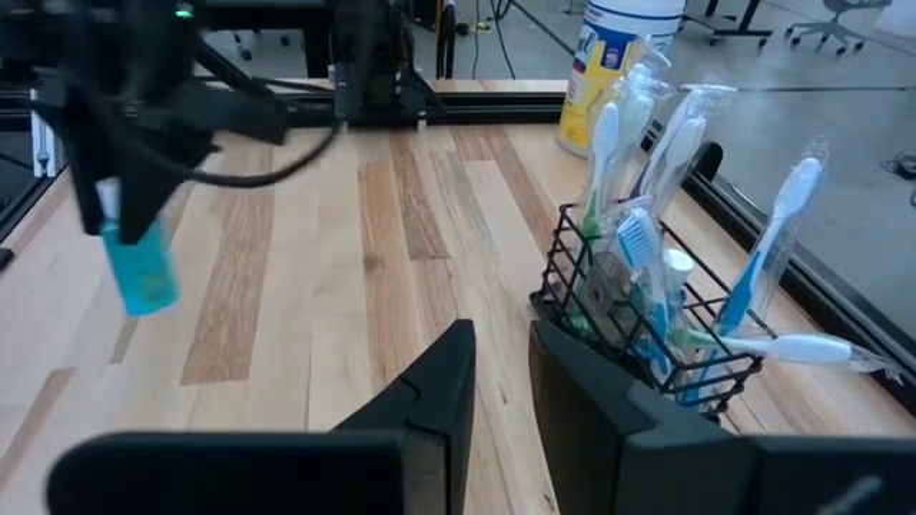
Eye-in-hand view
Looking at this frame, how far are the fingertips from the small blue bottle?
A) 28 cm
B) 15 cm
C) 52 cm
A
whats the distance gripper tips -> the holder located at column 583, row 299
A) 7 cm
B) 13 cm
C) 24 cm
C
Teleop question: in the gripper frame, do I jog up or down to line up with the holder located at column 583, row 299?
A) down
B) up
A
